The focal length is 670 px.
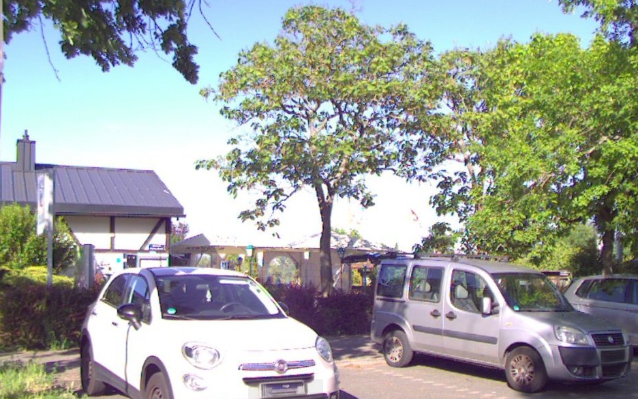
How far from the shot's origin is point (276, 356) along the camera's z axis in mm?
5823

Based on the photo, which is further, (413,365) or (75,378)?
(413,365)

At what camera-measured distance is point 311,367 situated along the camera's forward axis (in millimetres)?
5993

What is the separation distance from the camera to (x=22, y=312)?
1119cm

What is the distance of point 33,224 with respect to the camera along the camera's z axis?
13234 mm

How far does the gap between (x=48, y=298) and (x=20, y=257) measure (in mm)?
4712

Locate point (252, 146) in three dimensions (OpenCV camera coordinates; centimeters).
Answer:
(-204, -151, 2042)

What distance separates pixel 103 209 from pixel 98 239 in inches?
37.8

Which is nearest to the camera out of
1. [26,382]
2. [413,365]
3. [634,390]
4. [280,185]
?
[26,382]

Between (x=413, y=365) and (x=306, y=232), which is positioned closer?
(x=413, y=365)

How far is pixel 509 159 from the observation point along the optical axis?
1447 cm

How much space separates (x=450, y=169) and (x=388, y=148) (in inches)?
247

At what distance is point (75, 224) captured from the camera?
18.8 m

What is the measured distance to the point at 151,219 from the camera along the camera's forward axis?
1976cm

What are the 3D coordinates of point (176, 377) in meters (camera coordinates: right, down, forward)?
(-1.21, 1.46, 5.56)

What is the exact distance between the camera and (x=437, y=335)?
10480 millimetres

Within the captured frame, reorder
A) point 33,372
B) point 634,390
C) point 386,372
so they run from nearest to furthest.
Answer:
point 33,372, point 634,390, point 386,372

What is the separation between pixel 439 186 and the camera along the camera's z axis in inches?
863

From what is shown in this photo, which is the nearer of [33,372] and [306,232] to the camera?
[33,372]

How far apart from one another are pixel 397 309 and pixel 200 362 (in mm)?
6026

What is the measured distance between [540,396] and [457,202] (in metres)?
13.1

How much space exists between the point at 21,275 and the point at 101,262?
517cm

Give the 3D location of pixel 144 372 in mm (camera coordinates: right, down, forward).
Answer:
(-1685, 1598, 6244)
